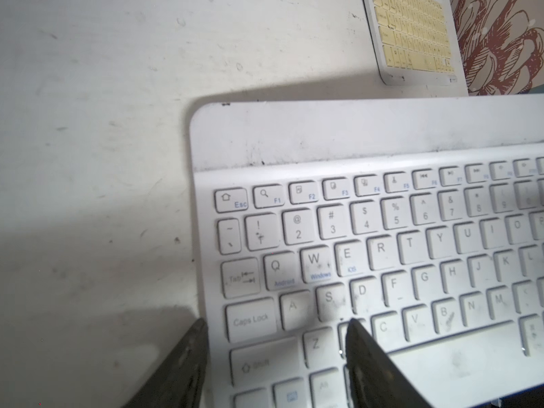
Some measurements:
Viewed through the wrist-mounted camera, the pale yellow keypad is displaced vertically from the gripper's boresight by 13.4 centimeters up.
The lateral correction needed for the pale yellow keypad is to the right.
